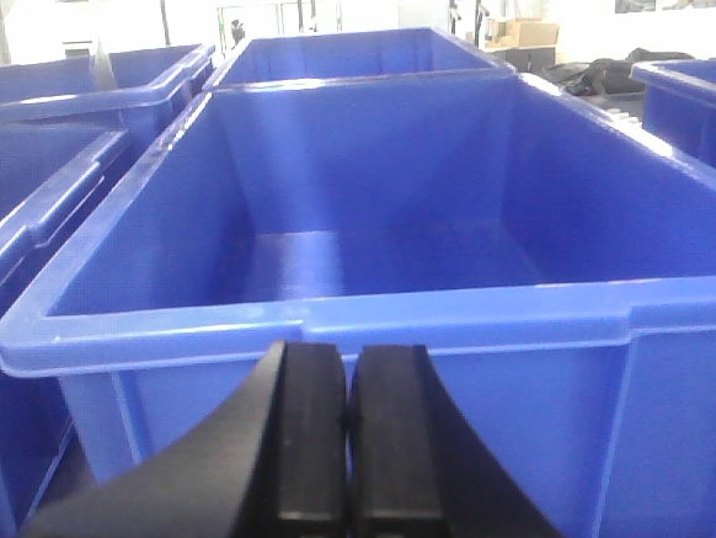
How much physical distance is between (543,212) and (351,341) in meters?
0.395

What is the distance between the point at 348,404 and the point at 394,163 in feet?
1.921

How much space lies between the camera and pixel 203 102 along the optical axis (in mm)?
586

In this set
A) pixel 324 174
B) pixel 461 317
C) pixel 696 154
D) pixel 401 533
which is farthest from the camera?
pixel 324 174

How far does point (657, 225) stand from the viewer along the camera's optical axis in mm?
388

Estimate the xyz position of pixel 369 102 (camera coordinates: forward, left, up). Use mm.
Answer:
(639, -12, 177)

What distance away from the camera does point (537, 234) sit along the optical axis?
591 mm

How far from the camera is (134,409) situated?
249mm

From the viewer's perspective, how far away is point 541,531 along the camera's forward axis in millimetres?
70

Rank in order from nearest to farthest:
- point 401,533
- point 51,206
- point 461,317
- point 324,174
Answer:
point 401,533
point 461,317
point 51,206
point 324,174

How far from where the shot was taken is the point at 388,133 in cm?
65.3

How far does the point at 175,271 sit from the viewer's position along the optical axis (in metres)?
0.418

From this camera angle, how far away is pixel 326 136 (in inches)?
25.61

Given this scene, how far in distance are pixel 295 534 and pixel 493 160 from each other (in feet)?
2.071

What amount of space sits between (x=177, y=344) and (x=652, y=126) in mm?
578

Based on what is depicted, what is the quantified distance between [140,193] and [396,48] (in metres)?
0.780

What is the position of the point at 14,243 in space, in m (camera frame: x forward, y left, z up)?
(0.312, 0.180, 0.014)

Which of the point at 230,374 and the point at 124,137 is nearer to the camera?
the point at 230,374

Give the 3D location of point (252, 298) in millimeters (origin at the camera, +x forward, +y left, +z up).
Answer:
(562, 98, -27)

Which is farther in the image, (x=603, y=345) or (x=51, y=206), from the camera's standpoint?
(x=51, y=206)

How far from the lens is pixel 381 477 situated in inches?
3.06

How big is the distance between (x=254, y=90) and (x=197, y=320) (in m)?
0.453

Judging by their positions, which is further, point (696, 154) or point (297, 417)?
point (696, 154)
